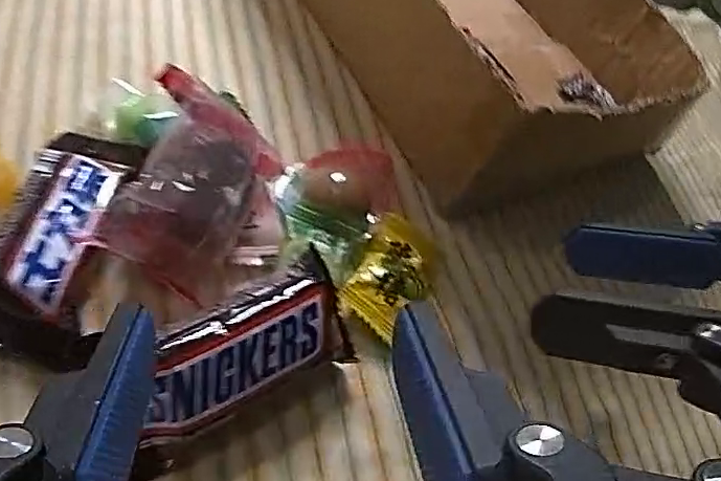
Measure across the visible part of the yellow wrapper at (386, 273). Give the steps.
Physical size ~ 2.5 cm
Edges: (361, 254), (420, 299)
Size in pixels = sqrt((420 - 361)**2 + (299 - 254)**2) = 74 px
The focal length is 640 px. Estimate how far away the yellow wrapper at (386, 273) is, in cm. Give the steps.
Distance from the camera = focal length * physical size / size in pixels = 640 * 2.5 / 74 = 21.6 cm
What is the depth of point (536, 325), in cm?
15.5
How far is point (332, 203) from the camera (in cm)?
21.9
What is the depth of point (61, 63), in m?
0.24
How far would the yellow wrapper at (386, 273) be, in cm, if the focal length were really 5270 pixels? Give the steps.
Distance from the camera = focal length * physical size / size in pixels = 5270 * 2.5 / 74 = 178.0 cm
